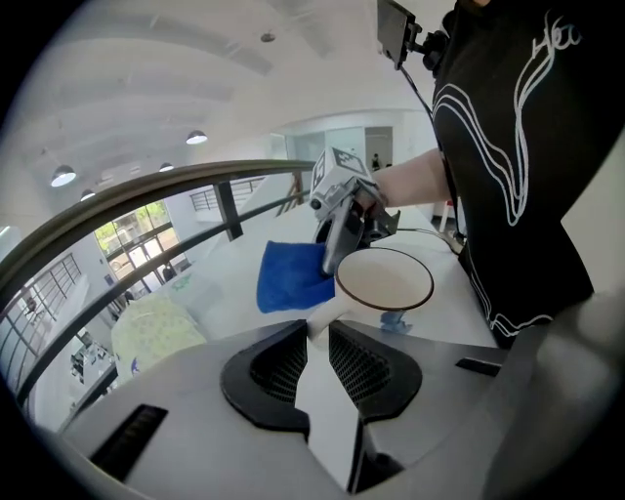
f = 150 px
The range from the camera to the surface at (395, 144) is 3.20 metres.
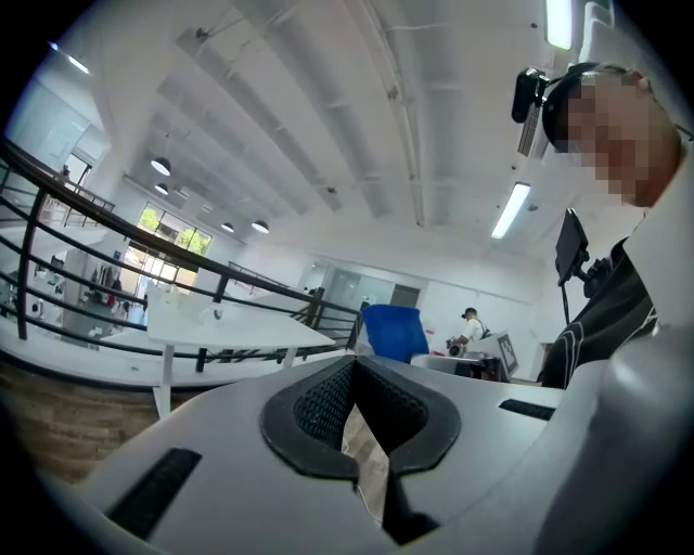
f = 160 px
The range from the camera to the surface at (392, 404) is 0.07 metres.
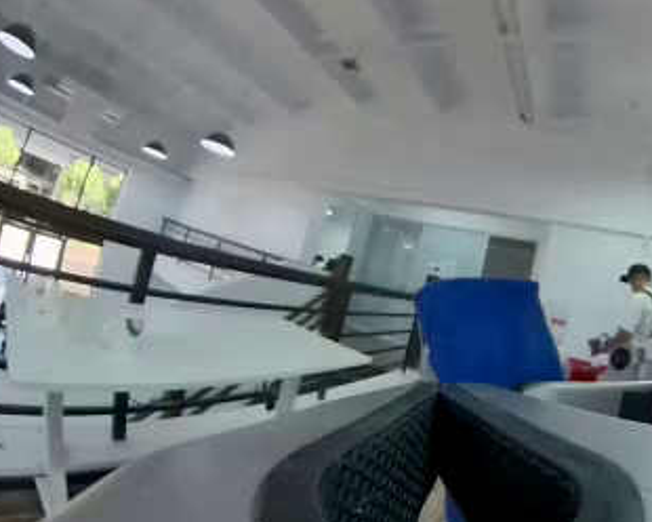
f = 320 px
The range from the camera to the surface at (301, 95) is 5.43 metres.
